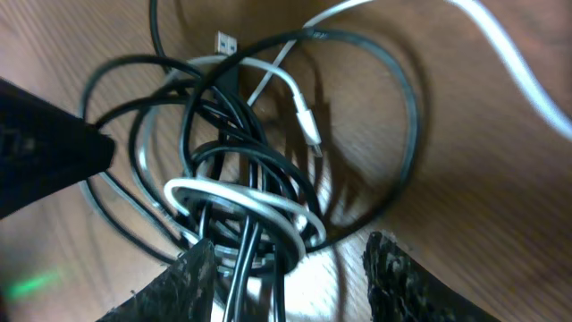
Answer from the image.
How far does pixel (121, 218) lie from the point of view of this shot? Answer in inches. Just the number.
7.7
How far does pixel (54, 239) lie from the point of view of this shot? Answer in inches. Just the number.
8.7
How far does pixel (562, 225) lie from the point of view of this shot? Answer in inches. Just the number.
4.3
